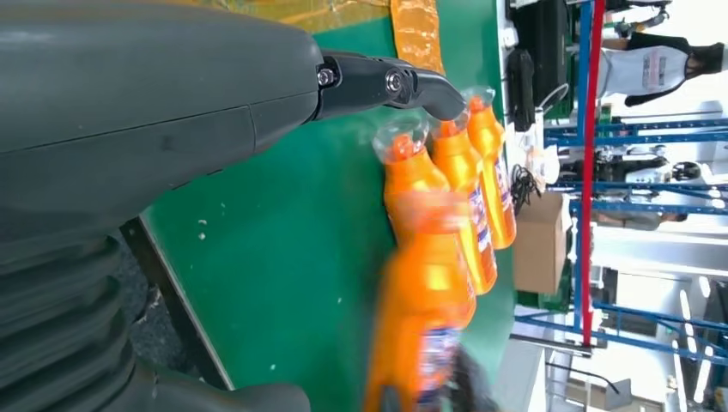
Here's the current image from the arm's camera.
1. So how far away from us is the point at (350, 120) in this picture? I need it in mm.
Close to 367 mm.
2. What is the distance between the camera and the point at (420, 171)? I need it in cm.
37 cm.
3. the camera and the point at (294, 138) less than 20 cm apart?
Nope.
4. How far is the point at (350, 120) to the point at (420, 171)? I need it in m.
Estimated: 0.09 m.
